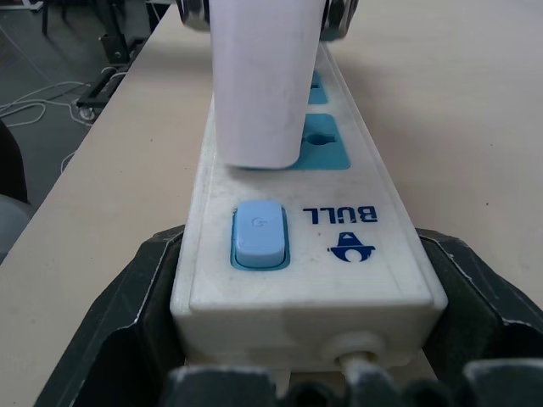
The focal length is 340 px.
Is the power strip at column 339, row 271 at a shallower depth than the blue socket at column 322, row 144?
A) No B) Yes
B
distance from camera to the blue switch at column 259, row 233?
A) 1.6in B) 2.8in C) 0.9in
B
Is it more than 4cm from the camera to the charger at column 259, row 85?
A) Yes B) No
A
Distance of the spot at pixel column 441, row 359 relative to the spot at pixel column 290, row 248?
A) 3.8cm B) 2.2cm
A
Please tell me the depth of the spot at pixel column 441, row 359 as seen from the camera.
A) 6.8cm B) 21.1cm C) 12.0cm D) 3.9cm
A
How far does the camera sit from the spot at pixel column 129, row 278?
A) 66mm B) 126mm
A
